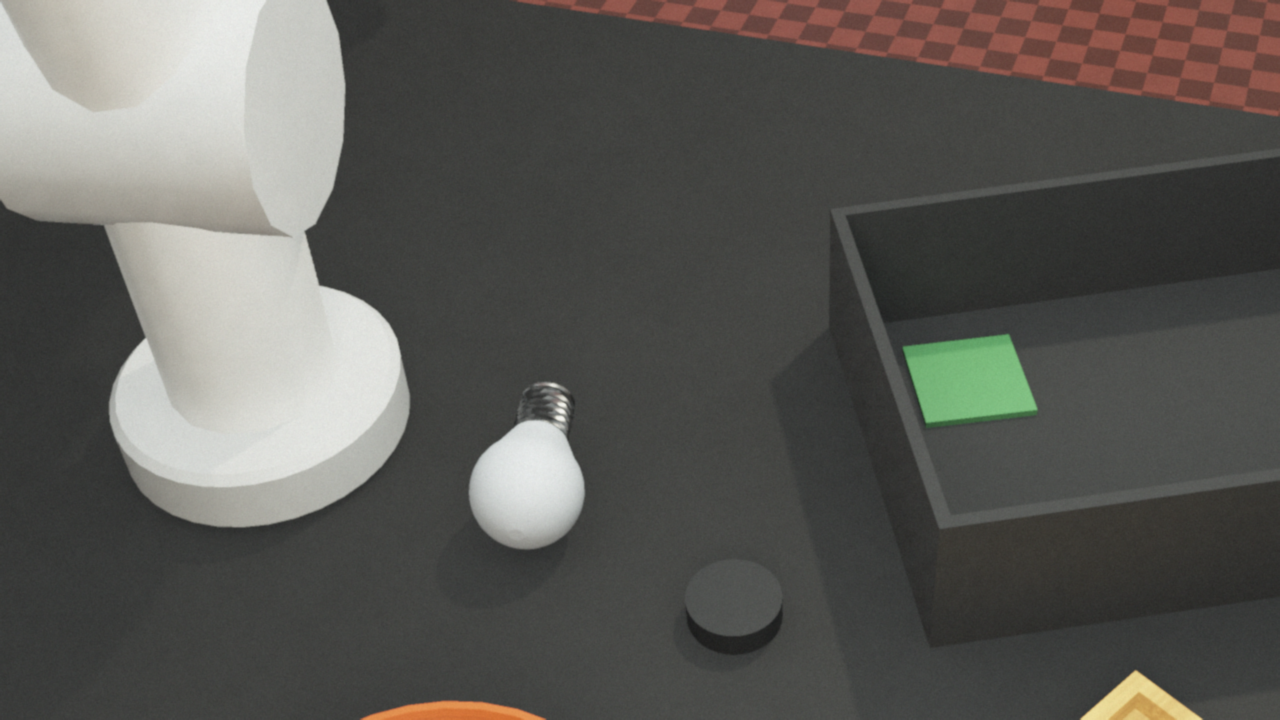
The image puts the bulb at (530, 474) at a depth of 27.9 in.
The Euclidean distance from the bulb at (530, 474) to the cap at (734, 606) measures 4.0 in.
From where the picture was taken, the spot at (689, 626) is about 27.5 in away.
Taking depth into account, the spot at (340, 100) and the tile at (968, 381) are 12.5 in apart.
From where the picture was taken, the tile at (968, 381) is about 31.0 in away.
